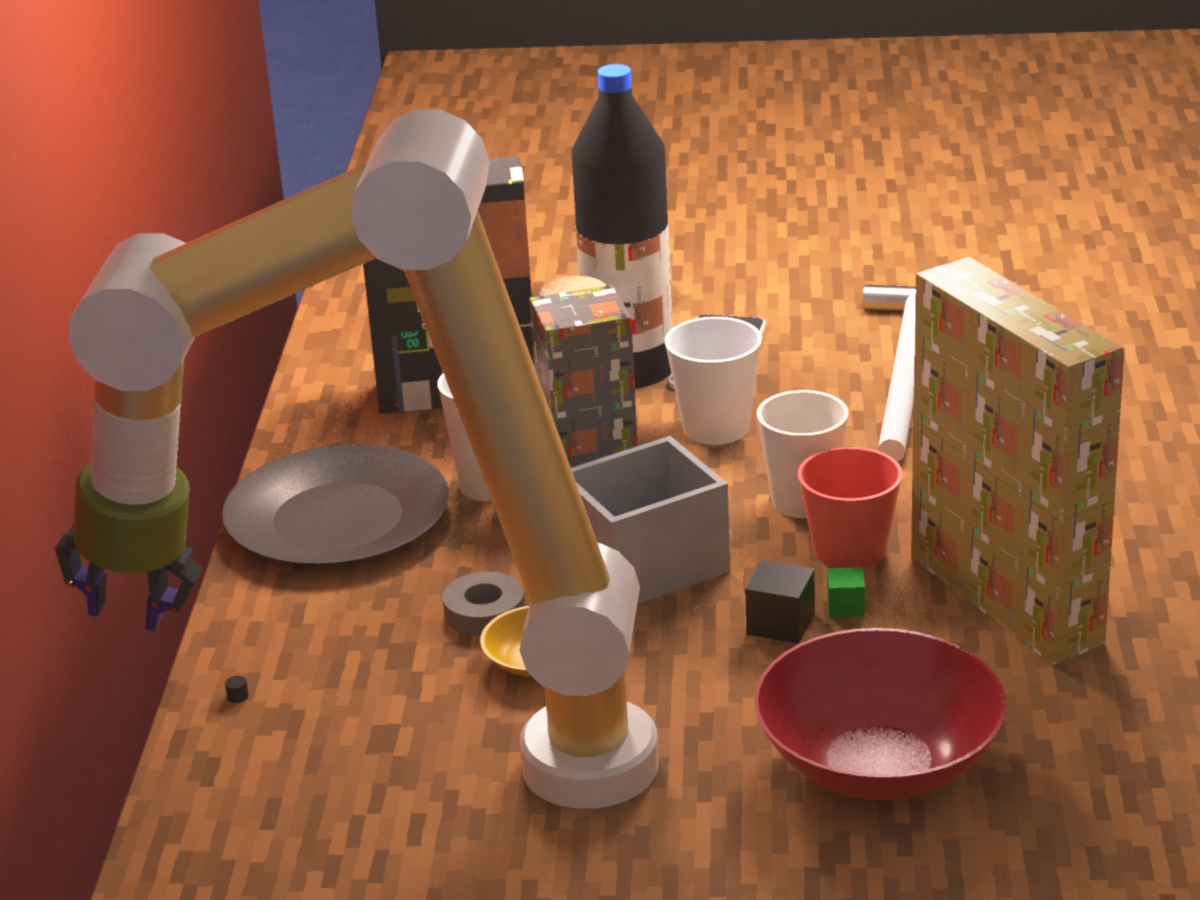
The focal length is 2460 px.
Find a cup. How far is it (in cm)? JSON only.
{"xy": [850, 504], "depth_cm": 204.0}
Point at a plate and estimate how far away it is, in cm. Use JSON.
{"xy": [335, 503], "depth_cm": 221.6}
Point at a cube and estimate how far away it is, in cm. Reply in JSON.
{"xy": [845, 592], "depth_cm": 201.5}
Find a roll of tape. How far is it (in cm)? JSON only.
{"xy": [477, 592], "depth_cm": 206.6}
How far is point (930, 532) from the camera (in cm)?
205.8
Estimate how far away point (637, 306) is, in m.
2.337
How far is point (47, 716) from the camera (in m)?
2.226
